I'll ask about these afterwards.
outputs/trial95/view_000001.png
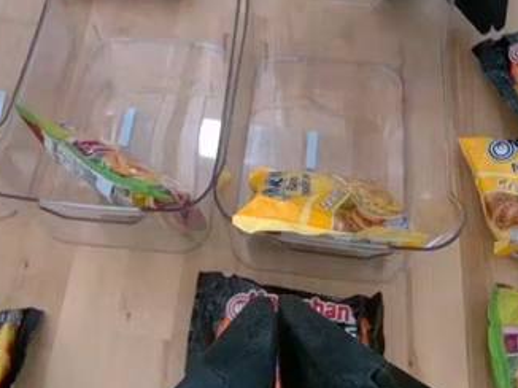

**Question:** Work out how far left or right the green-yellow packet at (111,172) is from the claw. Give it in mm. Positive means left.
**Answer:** +88

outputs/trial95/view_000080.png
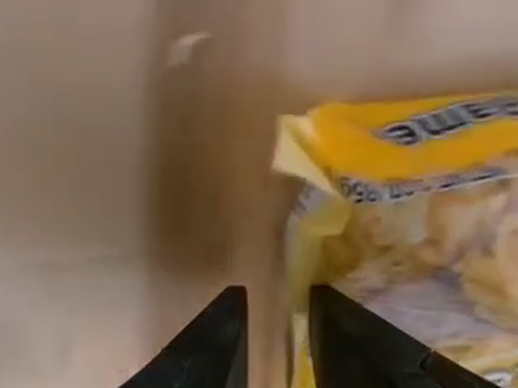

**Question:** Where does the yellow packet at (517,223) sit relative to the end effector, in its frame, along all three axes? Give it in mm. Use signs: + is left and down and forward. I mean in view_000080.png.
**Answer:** [-44, -23, -4]

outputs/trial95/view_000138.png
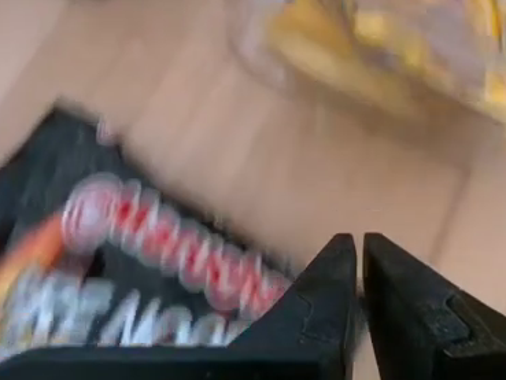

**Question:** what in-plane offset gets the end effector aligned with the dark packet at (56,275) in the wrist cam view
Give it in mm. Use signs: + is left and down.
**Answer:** [+95, +23]

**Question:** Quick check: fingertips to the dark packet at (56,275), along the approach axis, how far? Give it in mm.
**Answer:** 26

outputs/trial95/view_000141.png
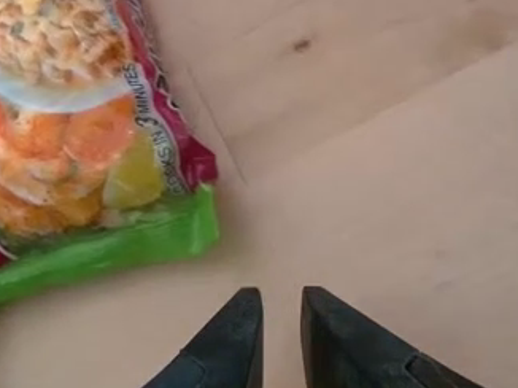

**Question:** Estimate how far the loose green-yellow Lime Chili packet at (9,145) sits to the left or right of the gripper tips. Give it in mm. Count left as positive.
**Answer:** +67

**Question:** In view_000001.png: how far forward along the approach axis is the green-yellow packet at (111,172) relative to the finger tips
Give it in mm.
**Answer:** 218

